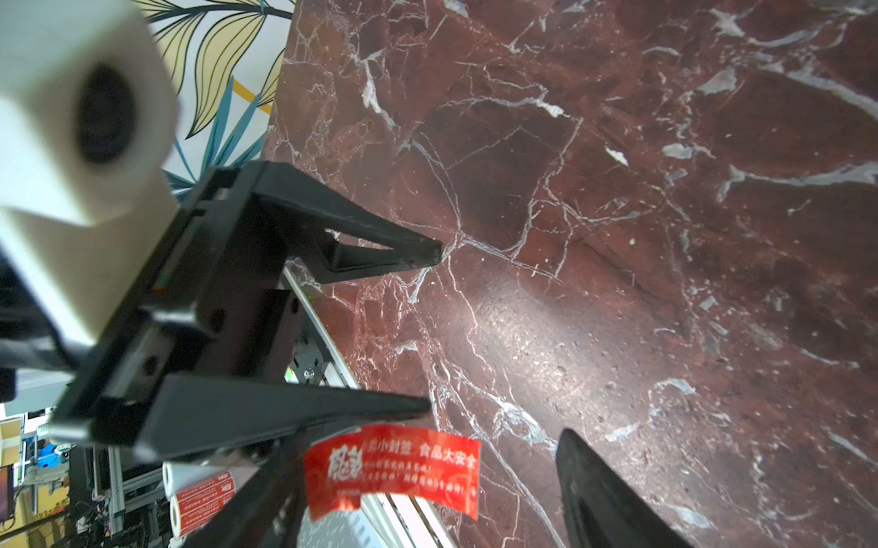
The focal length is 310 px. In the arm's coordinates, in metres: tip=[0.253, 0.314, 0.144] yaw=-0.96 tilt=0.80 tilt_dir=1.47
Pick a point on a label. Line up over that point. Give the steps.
Label: at (392, 469)
Going straight down, the gripper lands at: (458, 428)
Gap right in the picture ~ -0.013 m
Gap up in the picture ~ -0.009 m
Picture right, in the arm's axes = (cos(yaw), sin(yaw)) = (cos(-0.96), sin(-0.96)) = (0.574, -0.819)
Picture up, in the arm's axes = (-sin(yaw), cos(yaw)) = (0.819, 0.574)
Move = gap right * picture right + gap up * picture up = -0.013 * (0.574, -0.819) + (-0.009) * (0.819, 0.574) = (-0.015, 0.005) m
Target = tip + move = (0.253, 0.314) + (-0.015, 0.005) = (0.238, 0.319) m
Distance to move = sqrt((-0.015)**2 + 0.005**2) = 0.016 m
Lined up before the move (within 0.02 m)? 0.016 < 0.02, so yes
